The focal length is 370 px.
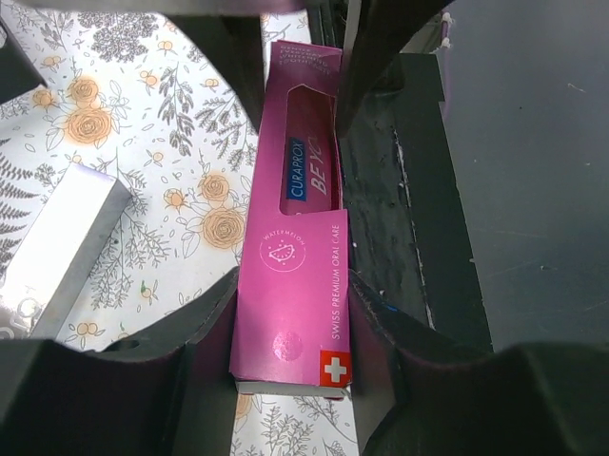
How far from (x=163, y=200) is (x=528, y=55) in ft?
1.49

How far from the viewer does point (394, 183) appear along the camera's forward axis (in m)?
0.38

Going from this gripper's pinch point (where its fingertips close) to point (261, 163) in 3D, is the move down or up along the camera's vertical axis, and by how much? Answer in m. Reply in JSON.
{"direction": "up", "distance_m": 0.044}

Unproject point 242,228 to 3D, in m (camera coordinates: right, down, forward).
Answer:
(-0.051, -0.003, 0.350)

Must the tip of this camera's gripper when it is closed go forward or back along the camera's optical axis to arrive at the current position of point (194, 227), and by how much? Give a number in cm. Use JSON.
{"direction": "forward", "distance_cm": 19.7}

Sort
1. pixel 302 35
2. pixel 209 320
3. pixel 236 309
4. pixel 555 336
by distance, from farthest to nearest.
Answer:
pixel 302 35, pixel 555 336, pixel 236 309, pixel 209 320

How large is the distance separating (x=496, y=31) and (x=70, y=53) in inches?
19.24

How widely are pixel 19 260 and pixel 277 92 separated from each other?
0.26 meters

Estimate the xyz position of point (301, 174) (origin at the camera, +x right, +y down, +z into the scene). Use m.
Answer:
(0.002, -0.023, 0.147)

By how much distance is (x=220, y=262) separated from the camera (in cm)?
33.9

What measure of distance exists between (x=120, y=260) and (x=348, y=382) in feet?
0.93

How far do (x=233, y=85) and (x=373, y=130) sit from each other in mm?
275

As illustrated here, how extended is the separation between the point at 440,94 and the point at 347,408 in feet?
1.12

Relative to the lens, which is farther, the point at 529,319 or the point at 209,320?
the point at 529,319

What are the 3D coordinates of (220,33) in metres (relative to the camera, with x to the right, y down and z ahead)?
(-0.024, -0.062, 0.117)

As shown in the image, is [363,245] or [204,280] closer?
[204,280]

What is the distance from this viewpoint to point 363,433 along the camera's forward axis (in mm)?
107

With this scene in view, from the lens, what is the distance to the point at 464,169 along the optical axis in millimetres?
391

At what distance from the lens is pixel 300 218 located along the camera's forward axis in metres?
0.13

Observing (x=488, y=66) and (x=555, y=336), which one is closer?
(x=555, y=336)

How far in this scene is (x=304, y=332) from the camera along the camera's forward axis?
0.371ft

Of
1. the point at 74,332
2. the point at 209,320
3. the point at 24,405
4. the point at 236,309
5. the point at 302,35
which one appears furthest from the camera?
the point at 302,35

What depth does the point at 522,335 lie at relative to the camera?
347mm

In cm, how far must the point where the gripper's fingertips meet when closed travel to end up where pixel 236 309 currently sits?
3.6

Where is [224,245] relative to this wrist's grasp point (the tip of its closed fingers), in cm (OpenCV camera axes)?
(-6.6, -0.5, 19.5)

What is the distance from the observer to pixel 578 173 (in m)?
0.40

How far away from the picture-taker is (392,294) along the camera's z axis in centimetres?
34.7
